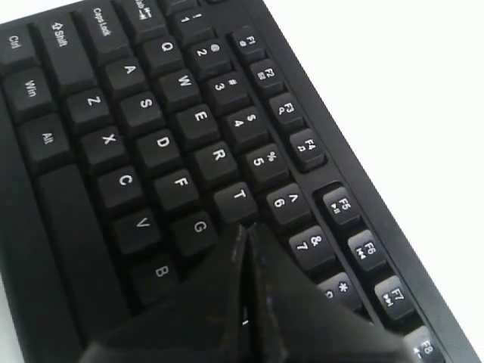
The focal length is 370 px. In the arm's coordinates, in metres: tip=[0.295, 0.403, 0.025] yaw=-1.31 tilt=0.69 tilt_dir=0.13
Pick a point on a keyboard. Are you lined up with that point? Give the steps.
Keyboard: at (165, 121)
Where the gripper would land if lowered vertically: (239, 273)
Error right in the image ≈ -0.031 m
Error up in the image ≈ 0.061 m
Image right, in the arm's axes = (cos(yaw), sin(yaw)) = (cos(-1.31), sin(-1.31)) = (0.258, -0.966)
Image up, in the arm's axes = (-sin(yaw), cos(yaw)) = (0.966, 0.258)
Move = error right × image right + error up × image up = -0.031 × (0.258, -0.966) + 0.061 × (0.966, 0.258) = (0.051, 0.046) m
Goal = tip + move = (0.295, 0.403) + (0.051, 0.046) = (0.346, 0.449) m
Length of the move = √(0.051² + 0.046²) = 0.069 m
Lined up (within 0.02 m)? 0.069 ≥ 0.02, so no
